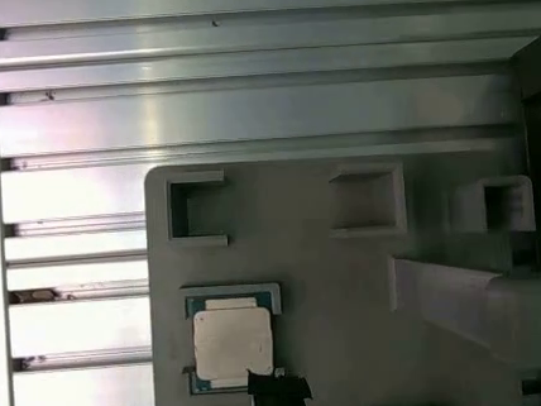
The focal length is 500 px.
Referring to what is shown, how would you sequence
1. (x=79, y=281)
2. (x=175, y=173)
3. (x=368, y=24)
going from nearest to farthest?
(x=175, y=173) < (x=79, y=281) < (x=368, y=24)

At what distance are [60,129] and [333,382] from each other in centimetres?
22.2

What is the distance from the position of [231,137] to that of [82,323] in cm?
14.2

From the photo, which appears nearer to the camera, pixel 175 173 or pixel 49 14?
pixel 175 173

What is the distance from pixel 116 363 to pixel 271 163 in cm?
15.0

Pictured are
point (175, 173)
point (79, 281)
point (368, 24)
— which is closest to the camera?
point (175, 173)

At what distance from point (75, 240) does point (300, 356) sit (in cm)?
15.0

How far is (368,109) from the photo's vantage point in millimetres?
310

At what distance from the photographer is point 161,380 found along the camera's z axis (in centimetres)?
28.6

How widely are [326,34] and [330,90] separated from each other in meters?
0.035

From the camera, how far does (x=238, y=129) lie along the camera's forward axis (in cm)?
30.4

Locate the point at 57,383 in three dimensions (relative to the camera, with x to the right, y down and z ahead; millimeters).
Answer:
(-126, 107, 289)

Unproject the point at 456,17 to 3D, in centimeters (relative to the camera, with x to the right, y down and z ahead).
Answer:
(11.6, -11.6, 31.8)

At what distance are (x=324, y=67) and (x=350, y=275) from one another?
0.417 ft

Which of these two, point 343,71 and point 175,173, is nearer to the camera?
point 175,173

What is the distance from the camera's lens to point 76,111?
0.974 feet

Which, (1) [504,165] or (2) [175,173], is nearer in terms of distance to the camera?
(2) [175,173]

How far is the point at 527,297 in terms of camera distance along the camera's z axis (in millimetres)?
163

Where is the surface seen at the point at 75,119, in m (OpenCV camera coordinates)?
(-0.118, -0.050, 0.297)

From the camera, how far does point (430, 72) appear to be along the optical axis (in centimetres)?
31.5

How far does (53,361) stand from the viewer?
291 mm

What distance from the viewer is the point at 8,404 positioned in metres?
0.285

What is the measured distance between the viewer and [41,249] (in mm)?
292
